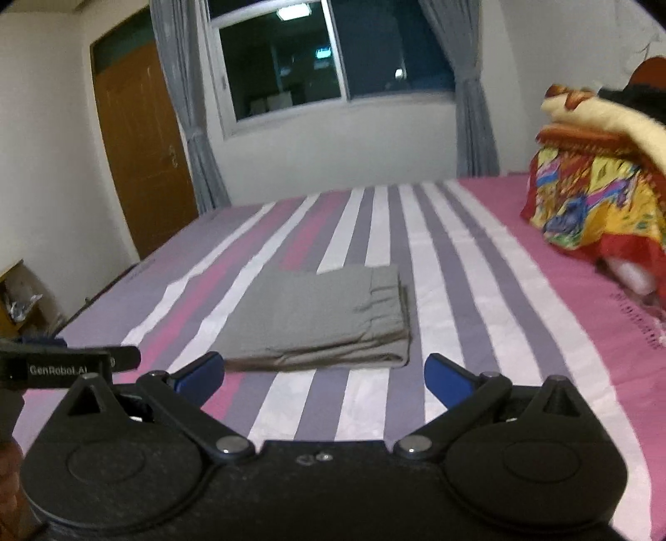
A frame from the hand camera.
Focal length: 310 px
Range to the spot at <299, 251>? About 81.2 cm.
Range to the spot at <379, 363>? About 41.5 cm.
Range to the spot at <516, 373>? About 33.6 cm.
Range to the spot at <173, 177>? About 212.2 cm.
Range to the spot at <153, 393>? About 7.4 cm.
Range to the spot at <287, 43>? About 167.8 cm.
